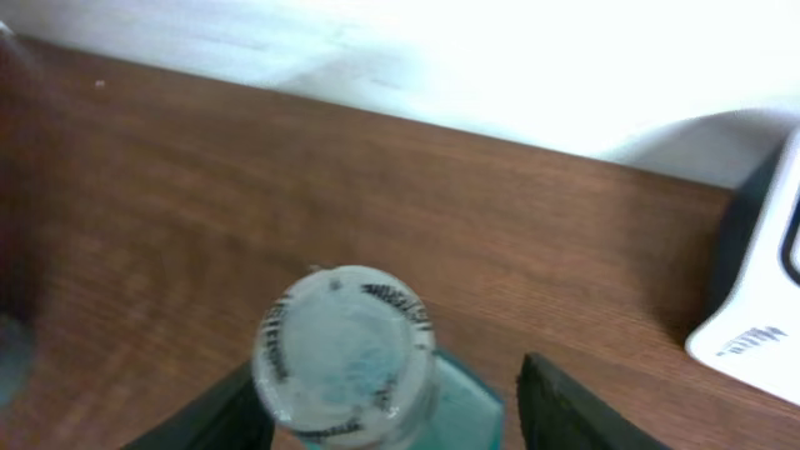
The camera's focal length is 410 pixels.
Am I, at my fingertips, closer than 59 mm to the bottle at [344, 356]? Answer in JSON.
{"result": true}

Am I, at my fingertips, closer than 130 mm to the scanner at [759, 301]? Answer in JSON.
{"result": false}

